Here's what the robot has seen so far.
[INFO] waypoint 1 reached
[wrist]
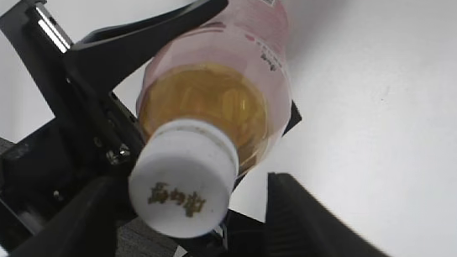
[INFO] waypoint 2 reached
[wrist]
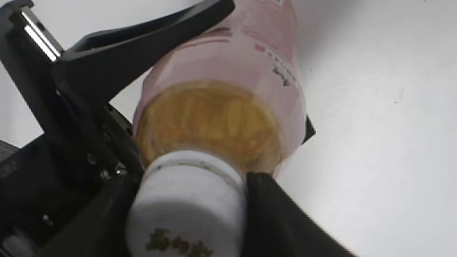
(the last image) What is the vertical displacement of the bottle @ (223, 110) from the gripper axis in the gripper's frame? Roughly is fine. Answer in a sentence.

In the gripper frame, the vertical correction needed to align with the bottle @ (223, 110) is 3 centimetres up.

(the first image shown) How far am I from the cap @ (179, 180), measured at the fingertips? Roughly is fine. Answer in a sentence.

The gap from the gripper tips to the cap @ (179, 180) is around 2 centimetres.

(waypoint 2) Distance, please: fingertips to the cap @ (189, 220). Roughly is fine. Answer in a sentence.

The straight-line distance between the gripper tips and the cap @ (189, 220) is 3 centimetres.

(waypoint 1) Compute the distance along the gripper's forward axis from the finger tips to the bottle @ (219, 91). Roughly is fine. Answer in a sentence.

The forward distance from the fingertips along the approach axis to the bottle @ (219, 91) is 2 centimetres.

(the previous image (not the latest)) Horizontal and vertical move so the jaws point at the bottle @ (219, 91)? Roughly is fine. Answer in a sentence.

To aim the arm at the bottle @ (219, 91), jog it 1 centimetre right and 3 centimetres up.

